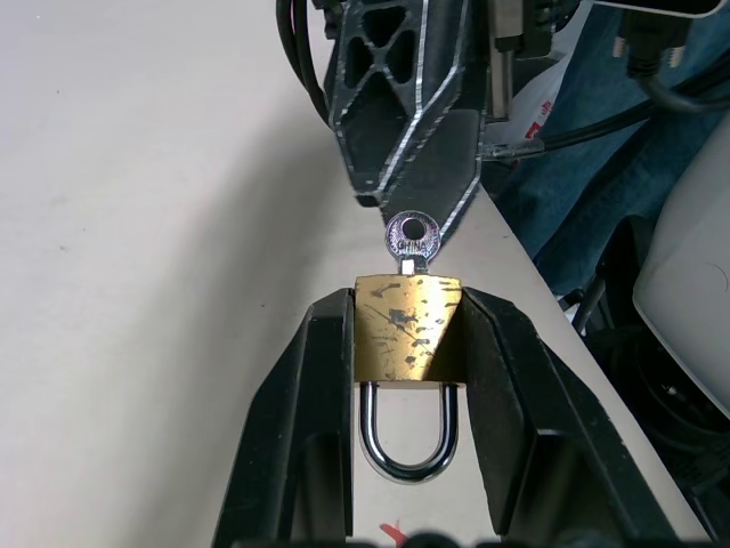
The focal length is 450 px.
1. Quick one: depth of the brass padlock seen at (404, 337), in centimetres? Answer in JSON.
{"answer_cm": 9.5}
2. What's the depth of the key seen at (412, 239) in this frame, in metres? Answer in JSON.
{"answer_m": 0.104}
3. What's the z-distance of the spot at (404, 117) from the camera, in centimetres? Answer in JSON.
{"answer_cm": 8.7}
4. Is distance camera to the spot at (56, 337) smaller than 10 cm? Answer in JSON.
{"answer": false}
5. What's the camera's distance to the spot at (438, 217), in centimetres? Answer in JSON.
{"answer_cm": 10.3}
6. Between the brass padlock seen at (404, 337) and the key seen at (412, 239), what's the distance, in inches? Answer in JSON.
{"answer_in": 0.9}
